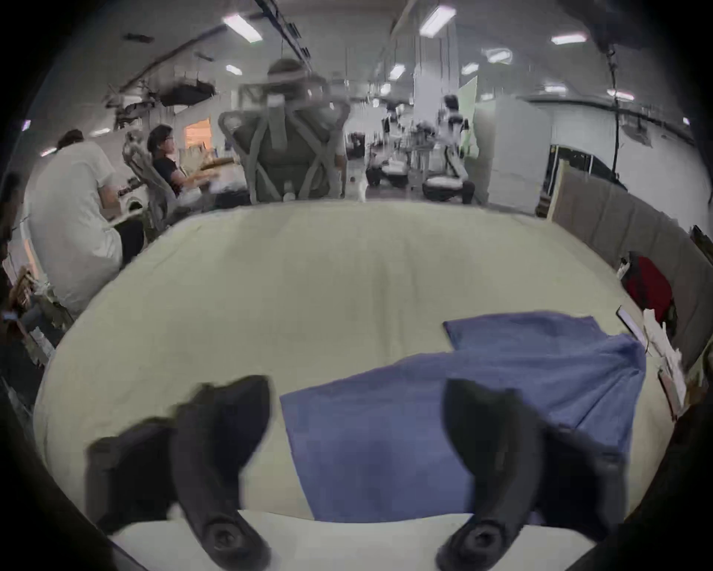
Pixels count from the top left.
Operator: Let me know the depth of the surface at (524, 173). Round it.
Robot: 2.12 m
Operator: Checking: how far is the surface at (476, 206) from my camera right now? Round it.
Robot: 2.60 m
Operator: Check whether the distance from the camera to the surface at (266, 219) is below 1 m.
Robot: yes
